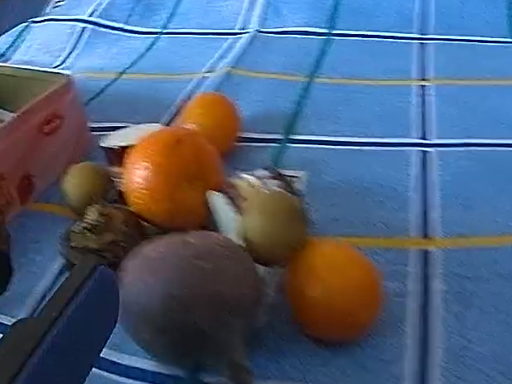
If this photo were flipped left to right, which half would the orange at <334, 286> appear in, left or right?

Left

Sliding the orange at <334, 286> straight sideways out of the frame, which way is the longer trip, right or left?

Left

